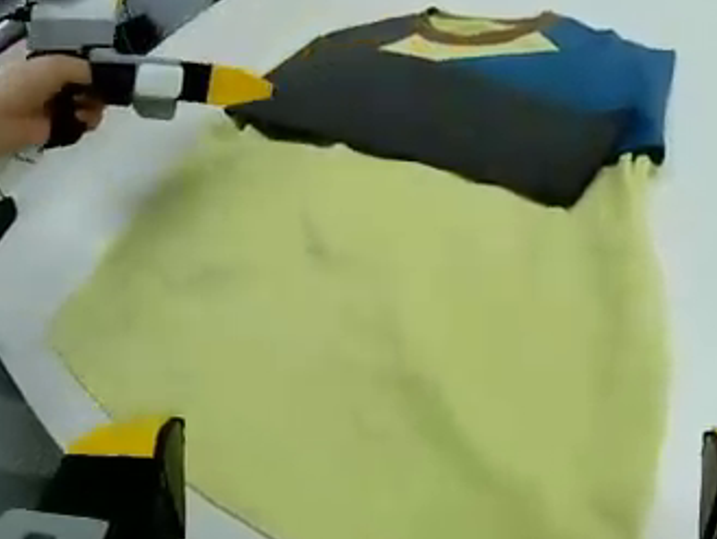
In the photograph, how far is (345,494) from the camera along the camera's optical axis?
0.557 feet

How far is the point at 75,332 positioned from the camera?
11.11 inches

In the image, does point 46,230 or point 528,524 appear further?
point 46,230

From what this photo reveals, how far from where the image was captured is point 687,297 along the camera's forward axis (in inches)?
6.57

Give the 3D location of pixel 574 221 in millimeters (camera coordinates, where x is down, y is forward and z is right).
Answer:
(-23, 212, 108)

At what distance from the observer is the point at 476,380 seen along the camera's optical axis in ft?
0.595

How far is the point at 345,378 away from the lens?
20.2 centimetres

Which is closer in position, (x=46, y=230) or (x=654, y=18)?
(x=654, y=18)

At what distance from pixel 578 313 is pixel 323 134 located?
214 millimetres

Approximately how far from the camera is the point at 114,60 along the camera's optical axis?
0.817 ft

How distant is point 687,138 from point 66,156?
2.144 feet

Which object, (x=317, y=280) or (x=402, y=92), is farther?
(x=402, y=92)

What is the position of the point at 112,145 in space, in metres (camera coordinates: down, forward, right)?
(-0.130, 0.458, -0.286)

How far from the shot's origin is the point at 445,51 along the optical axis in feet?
1.145

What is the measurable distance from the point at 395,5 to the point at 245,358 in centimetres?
42.6

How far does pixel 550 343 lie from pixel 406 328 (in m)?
0.064

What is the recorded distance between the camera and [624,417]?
0.150 metres

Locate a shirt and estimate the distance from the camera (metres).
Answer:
(410,306), 0.214 metres
